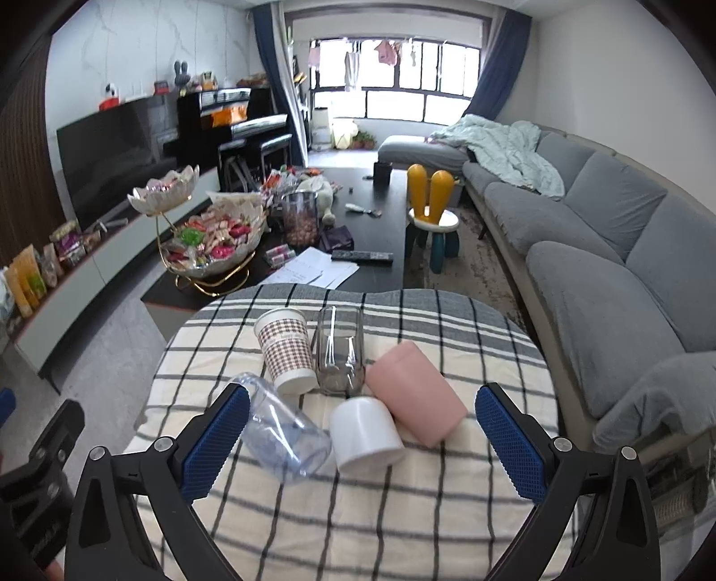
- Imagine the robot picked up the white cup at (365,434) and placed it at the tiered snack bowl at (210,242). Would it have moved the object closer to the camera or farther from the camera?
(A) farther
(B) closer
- A
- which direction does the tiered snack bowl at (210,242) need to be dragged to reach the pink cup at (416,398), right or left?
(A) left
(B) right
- B
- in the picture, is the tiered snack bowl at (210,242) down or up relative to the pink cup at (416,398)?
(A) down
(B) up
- B
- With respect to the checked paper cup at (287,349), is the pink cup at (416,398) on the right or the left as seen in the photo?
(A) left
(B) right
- B
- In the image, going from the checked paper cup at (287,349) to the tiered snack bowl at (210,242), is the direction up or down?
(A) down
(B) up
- B
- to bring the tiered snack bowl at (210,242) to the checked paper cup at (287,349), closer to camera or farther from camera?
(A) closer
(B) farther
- A
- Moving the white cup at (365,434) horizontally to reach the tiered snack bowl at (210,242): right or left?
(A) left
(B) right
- A
